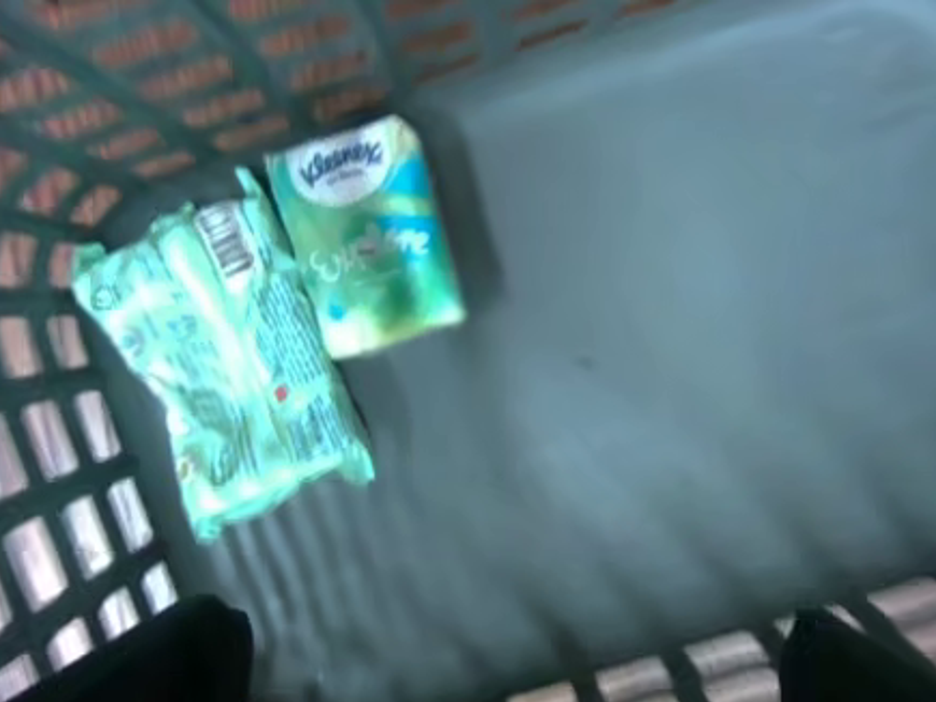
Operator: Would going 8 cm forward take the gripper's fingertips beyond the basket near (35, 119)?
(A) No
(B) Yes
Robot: A
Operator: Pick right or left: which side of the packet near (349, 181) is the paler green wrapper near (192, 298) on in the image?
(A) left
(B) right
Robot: A
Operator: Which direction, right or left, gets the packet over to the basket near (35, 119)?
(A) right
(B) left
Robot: B
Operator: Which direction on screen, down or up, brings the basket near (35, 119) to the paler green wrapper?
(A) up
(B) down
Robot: B
